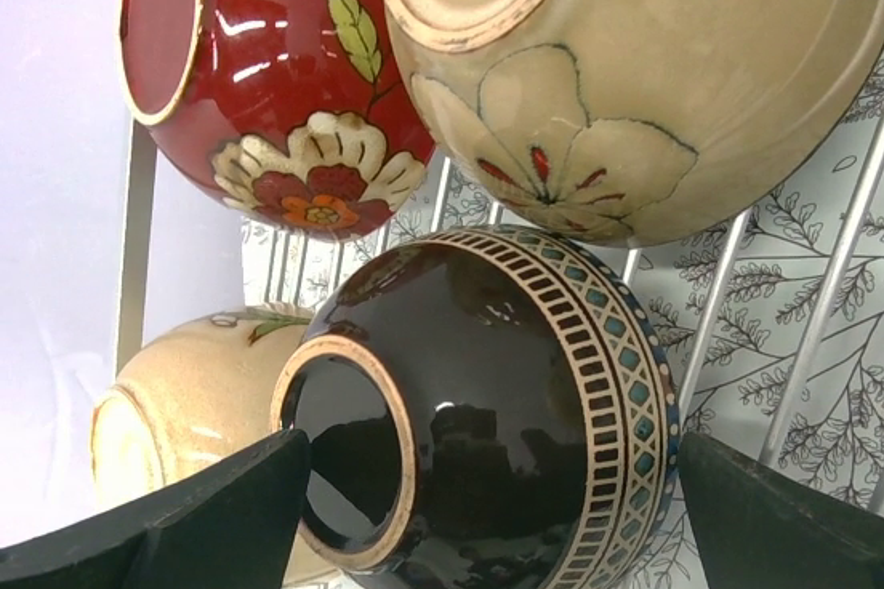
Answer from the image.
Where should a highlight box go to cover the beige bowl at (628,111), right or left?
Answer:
Right
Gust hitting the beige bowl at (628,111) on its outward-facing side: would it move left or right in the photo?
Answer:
Left
